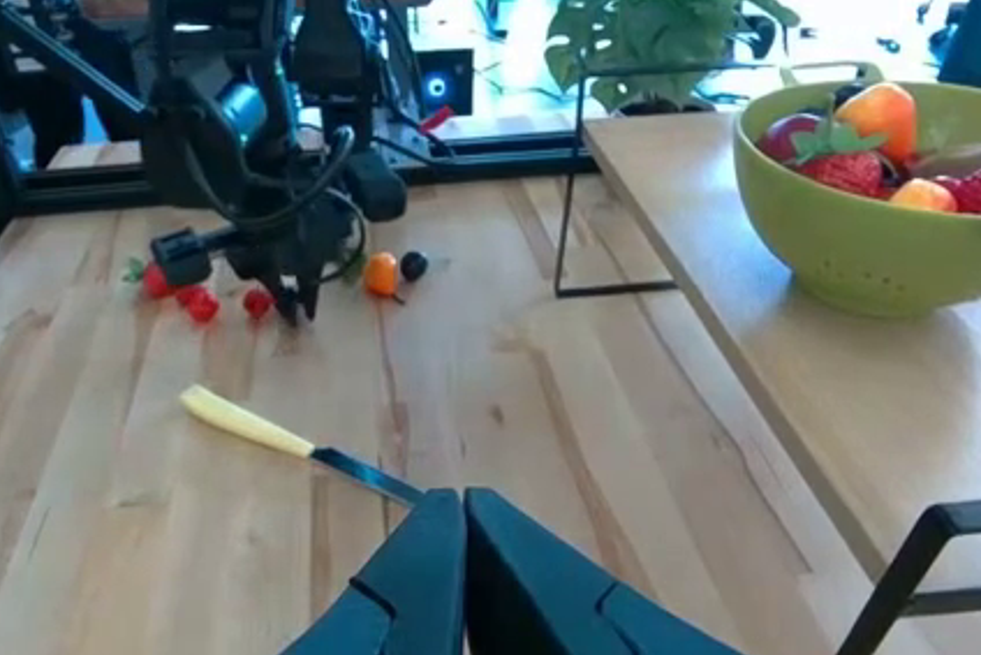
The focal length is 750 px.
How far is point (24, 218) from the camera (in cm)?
77.2
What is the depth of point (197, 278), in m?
0.520
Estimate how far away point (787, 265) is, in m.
0.342
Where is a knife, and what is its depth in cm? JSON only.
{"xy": [225, 415], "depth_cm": 51.2}
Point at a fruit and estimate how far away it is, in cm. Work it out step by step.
Location: (878, 112)
Opposite edges: (857, 93), (914, 137)
Apparent span = sqrt((914 - 857)**2 + (137 - 93)**2) = 72 px
Actual span ~ 3.1 cm
Distance = focal length * actual span / apparent span = 750 * 3.1 / 72 = 32.3 cm
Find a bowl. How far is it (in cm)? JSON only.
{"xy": [882, 258], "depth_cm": 28.9}
